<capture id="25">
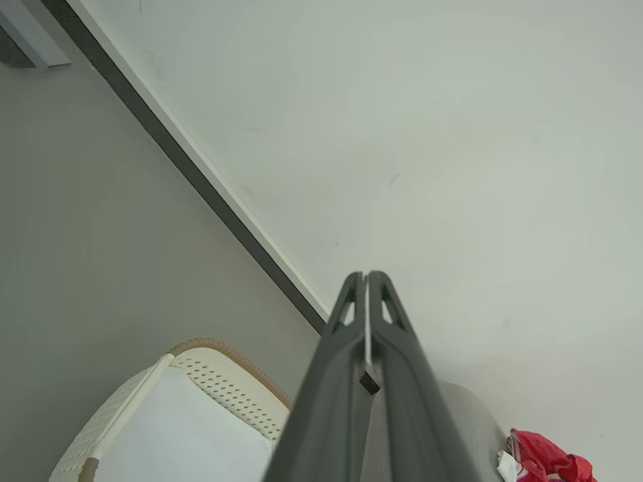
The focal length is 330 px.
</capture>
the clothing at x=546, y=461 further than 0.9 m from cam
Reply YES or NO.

NO

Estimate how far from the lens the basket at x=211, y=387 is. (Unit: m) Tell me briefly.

0.488 m, roughly.

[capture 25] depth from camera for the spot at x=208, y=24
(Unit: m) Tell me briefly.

That's 0.551 m.

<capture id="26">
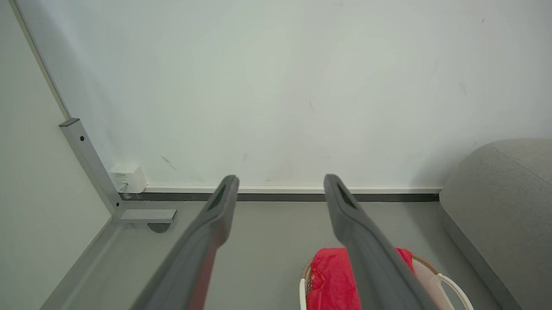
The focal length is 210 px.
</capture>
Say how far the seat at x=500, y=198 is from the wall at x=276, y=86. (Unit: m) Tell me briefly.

It comes to 0.603 m.

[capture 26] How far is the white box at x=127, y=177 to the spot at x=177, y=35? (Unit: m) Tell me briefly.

Roughly 0.481 m.

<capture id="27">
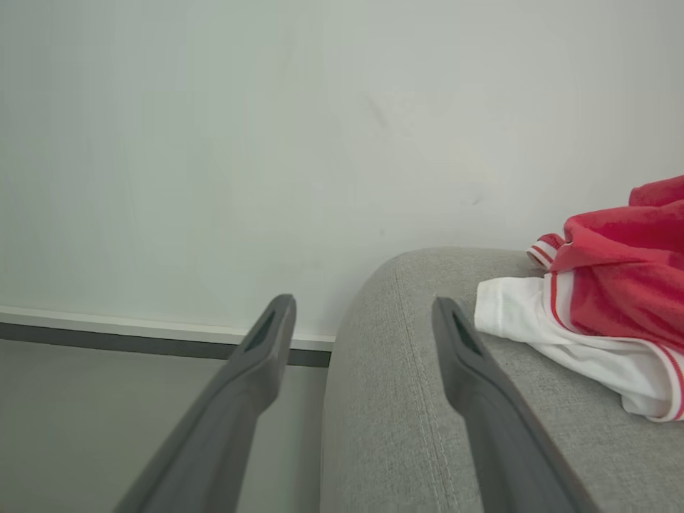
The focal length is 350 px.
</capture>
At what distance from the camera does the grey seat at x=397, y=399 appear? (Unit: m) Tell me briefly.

Approximately 0.210 m.

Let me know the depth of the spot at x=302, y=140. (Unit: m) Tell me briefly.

Its depth is about 0.427 m.

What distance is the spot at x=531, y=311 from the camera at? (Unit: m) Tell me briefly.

That's 0.202 m.

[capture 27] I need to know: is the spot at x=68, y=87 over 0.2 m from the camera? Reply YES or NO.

YES

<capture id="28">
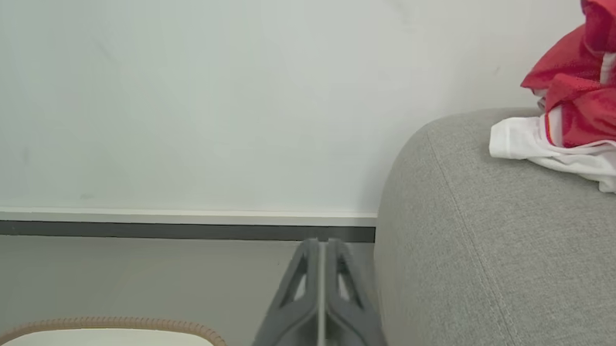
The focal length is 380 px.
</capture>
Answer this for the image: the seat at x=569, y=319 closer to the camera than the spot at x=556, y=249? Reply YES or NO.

YES

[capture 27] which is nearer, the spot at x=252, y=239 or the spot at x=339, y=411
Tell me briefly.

The spot at x=339, y=411 is closer to the camera.

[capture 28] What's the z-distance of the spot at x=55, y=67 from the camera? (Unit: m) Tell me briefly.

That's 0.611 m.

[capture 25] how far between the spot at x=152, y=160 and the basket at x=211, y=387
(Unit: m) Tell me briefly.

Close to 0.436 m.

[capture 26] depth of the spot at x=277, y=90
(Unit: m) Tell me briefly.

Around 0.581 m.

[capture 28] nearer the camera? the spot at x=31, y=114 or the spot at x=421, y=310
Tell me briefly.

The spot at x=421, y=310 sits closer.

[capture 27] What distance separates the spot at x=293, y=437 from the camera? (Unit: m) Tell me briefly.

That's 0.495 m.

